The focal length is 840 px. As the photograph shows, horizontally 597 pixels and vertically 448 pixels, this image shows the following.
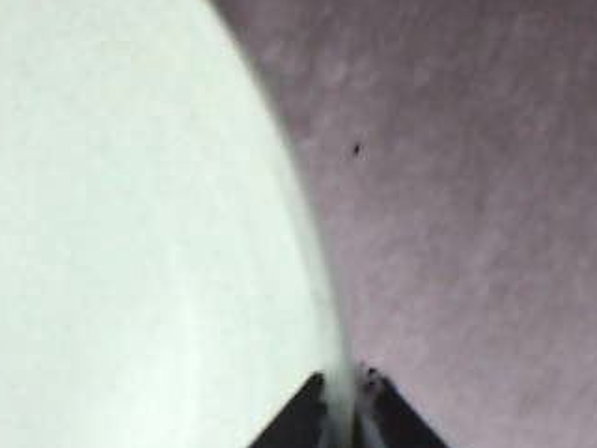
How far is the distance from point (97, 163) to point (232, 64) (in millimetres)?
40

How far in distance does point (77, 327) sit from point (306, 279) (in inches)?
2.38

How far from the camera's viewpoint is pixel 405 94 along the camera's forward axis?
342 millimetres

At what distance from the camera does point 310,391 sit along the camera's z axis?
121mm

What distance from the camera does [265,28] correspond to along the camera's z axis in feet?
1.210

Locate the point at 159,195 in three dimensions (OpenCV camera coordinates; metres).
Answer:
(-0.026, -0.005, 0.160)

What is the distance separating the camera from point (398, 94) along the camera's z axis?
343 millimetres

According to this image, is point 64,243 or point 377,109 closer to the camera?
point 64,243

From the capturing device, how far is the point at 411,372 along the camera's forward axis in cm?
34.0

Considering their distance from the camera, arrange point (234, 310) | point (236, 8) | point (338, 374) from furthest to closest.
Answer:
point (236, 8), point (234, 310), point (338, 374)

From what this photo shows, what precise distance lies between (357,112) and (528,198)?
80 mm

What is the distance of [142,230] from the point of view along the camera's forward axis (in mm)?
164

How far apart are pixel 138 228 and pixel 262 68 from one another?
0.217 meters

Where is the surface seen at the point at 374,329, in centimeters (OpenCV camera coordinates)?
(3.1, 4.4, 34.7)

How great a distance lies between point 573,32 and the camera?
1.033ft

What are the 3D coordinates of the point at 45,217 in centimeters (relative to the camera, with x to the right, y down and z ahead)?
(-5.1, -0.1, 17.4)

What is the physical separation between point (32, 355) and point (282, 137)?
3.14 inches

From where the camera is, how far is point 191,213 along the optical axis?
15.7cm

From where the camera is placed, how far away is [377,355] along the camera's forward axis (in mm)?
346

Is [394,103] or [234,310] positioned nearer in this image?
[234,310]

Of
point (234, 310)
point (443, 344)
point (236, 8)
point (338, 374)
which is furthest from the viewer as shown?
point (236, 8)

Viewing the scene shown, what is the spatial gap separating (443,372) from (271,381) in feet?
0.642

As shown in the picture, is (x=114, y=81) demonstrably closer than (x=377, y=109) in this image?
Yes
